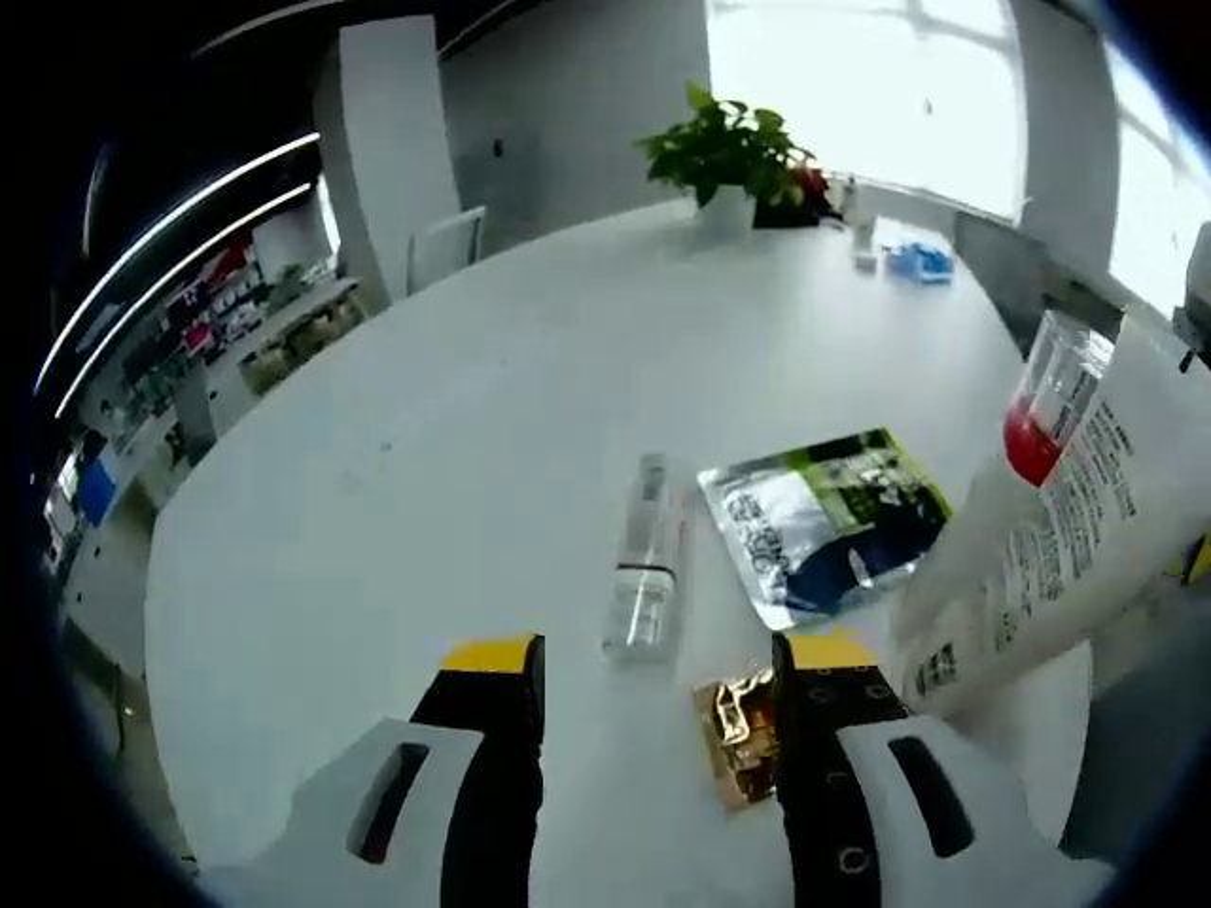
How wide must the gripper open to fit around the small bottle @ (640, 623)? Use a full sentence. The small bottle @ (640, 623) is approximately 3.0 cm in width.
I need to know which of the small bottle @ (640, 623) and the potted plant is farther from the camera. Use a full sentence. Comparing the potted plant and the small bottle @ (640, 623), the more distant object is the potted plant.
